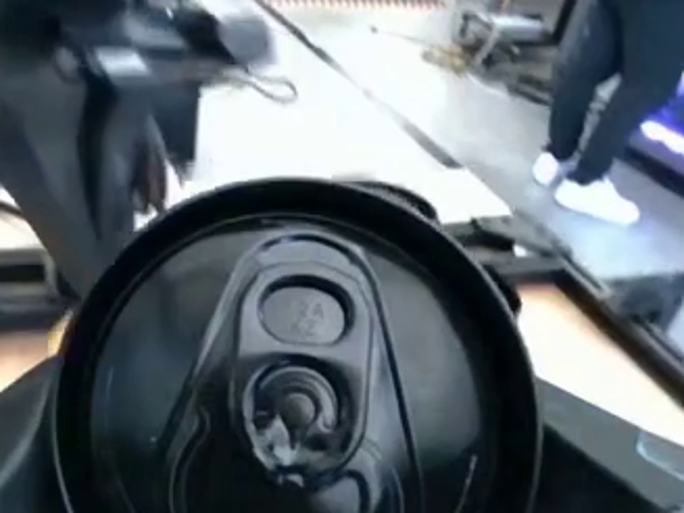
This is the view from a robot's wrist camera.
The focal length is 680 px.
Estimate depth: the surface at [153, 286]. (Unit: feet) 0.3 feet.
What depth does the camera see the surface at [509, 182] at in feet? 9.3 feet.
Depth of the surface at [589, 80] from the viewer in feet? 8.2 feet.
